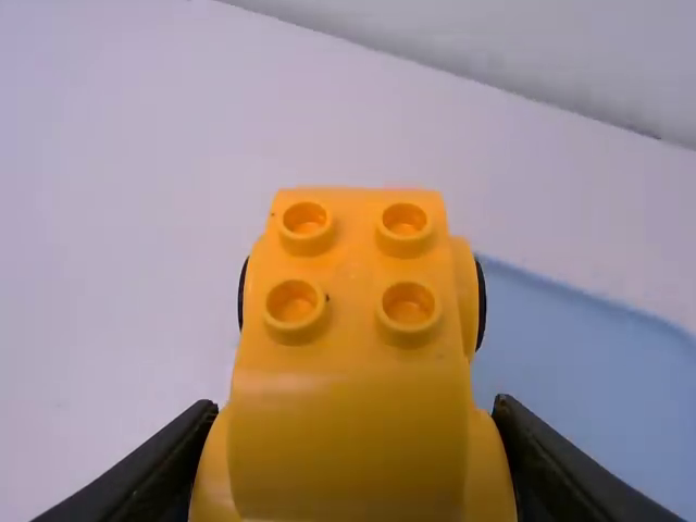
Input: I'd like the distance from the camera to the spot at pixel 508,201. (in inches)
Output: Estimated at 12.5 in.
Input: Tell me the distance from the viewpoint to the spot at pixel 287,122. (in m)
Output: About 0.333 m from the camera.
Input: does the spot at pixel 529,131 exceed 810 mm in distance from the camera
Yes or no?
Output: no
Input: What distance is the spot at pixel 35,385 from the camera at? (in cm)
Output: It's 23.2 cm away.
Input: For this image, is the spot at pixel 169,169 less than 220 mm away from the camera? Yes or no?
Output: no
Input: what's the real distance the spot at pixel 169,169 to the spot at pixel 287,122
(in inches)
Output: That's roughly 3.8 in.
